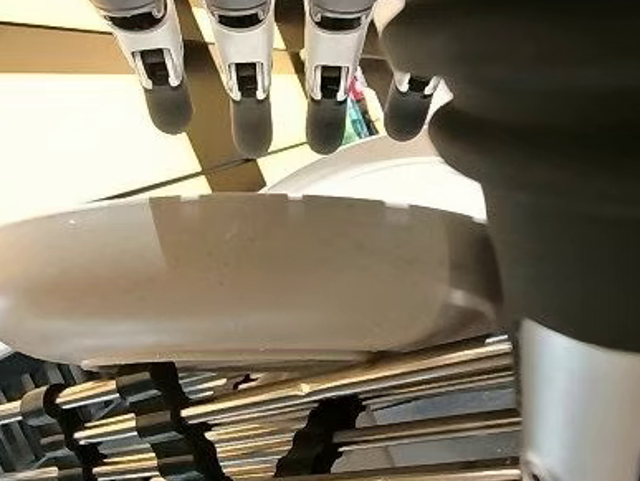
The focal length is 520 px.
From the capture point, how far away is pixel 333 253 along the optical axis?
0.107 m

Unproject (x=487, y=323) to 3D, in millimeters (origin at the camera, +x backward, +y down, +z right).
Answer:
(-108, 17, 33)

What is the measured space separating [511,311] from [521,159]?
22 millimetres

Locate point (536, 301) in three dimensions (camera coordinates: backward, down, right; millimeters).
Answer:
(-69, 8, 27)

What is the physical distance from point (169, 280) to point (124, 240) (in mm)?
12

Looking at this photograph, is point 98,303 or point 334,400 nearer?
point 98,303

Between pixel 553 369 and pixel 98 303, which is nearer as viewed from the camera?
pixel 553 369

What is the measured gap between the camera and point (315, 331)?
0.106 metres

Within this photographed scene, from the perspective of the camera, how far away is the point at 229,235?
10.2 centimetres

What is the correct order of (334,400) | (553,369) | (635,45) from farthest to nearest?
(334,400) → (553,369) → (635,45)

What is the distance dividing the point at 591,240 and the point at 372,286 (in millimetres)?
52

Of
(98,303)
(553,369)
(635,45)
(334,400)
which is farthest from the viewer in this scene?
(334,400)

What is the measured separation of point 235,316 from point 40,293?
0.138 ft

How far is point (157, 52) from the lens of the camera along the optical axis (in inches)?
5.23

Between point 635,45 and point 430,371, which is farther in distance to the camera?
point 430,371

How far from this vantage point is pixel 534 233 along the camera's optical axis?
0.066m

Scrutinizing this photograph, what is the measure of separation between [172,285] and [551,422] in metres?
0.068

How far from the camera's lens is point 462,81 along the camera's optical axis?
6.3 cm

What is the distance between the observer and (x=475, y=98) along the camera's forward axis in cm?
6.3

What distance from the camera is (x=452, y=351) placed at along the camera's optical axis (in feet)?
0.457

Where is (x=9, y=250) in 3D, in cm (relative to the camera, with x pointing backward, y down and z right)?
(-10.6, 0.2, -6.7)

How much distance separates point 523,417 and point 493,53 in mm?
55

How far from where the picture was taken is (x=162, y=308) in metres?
0.101
